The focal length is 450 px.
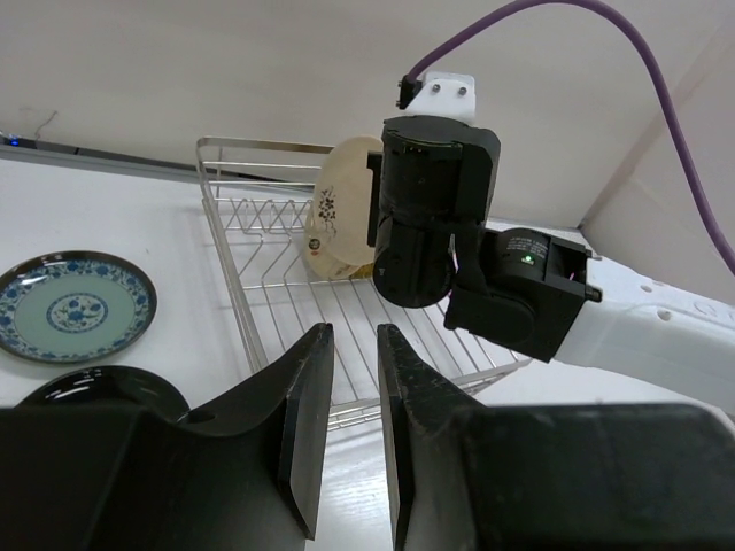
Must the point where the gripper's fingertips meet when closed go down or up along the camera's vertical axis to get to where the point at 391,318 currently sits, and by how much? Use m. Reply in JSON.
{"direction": "down", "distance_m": 0.034}

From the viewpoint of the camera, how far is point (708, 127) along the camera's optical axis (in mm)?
818

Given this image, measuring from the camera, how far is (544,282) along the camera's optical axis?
0.869 feet

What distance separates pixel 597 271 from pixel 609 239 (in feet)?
2.720

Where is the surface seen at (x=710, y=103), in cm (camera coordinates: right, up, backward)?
(62.3, 32.7, -81.6)

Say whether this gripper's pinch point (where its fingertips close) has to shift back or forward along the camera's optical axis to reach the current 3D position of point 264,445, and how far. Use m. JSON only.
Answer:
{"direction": "back", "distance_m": 0.088}

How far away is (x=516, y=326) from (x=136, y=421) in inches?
10.42

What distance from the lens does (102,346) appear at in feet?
1.454

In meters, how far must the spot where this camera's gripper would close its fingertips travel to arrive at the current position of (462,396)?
0.069

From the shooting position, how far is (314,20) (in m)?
0.589

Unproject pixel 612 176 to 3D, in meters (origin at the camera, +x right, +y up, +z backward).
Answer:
(0.532, 0.233, -0.980)

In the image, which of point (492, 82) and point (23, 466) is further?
point (492, 82)

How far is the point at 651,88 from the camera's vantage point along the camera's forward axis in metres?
0.831

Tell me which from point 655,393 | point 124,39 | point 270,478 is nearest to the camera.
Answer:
point 270,478

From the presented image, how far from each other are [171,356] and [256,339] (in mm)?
107

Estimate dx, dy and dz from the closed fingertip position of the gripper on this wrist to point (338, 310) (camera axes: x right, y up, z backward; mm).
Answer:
(-37, -21, -443)

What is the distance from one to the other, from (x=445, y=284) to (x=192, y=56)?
49.3 cm

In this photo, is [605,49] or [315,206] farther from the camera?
[605,49]

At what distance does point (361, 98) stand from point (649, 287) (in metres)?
0.531

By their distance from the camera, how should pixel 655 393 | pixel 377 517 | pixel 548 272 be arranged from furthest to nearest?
pixel 655 393, pixel 377 517, pixel 548 272

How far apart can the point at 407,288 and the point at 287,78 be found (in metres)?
0.464

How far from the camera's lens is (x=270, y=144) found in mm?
614

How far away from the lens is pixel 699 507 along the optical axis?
0.030 metres

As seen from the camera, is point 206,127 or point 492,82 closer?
point 206,127

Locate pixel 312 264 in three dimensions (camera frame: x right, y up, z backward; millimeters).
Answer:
(-77, 23, -601)

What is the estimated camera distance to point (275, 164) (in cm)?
72.7

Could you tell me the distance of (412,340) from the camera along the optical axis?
602 mm
